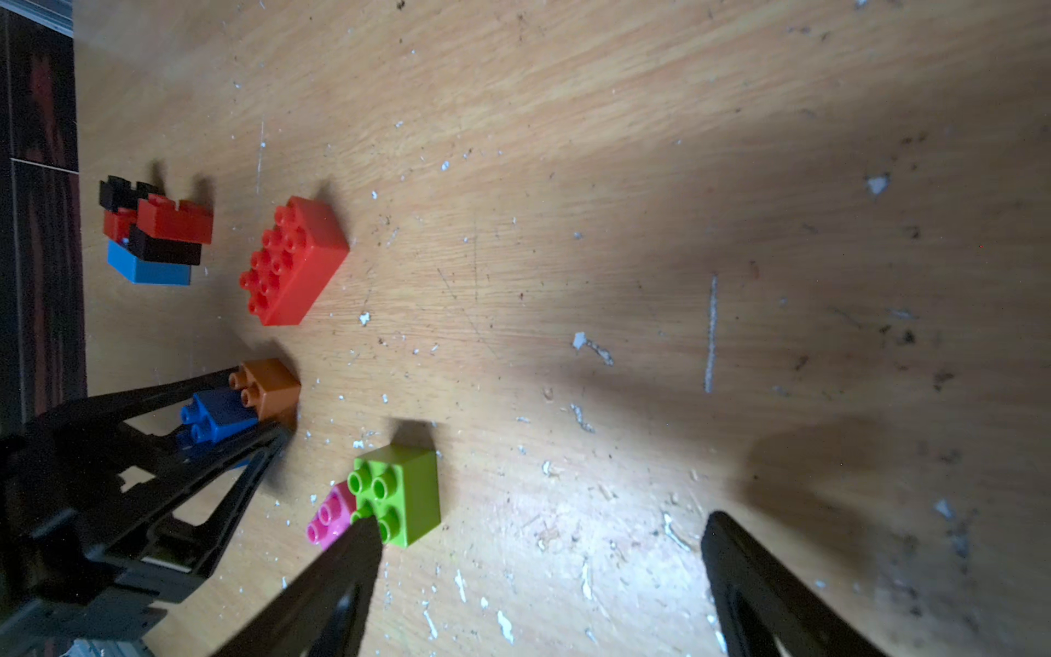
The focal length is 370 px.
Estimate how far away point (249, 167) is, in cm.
24.3
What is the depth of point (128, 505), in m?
0.159
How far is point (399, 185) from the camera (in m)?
0.172
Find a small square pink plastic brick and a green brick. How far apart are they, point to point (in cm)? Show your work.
Small square pink plastic brick: at (330, 523), depth ≈ 16.7 cm
Green brick: at (392, 482), depth ≈ 14.9 cm
Gap in the image plane ≈ 4.2 cm
Depth gap = 16.7 - 14.9 = 1.8 cm
Straight-line distance = √(gap in the image plane² + depth gap²) = √(4.2² + 1.8²) = 4.6 cm
